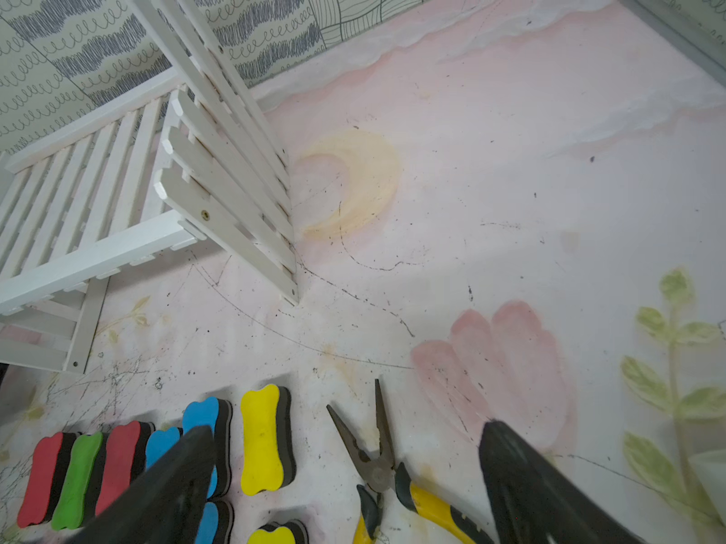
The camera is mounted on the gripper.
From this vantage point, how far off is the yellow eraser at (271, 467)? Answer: 228 millimetres
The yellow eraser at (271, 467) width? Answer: 37 millimetres
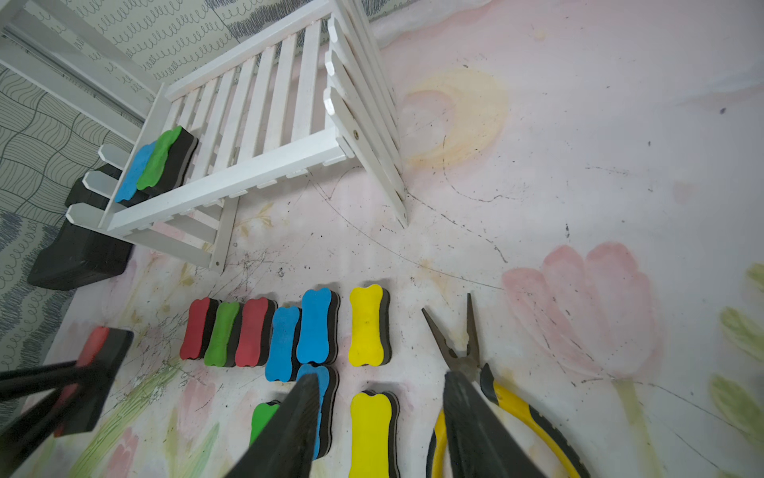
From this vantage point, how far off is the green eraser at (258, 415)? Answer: 267 millimetres
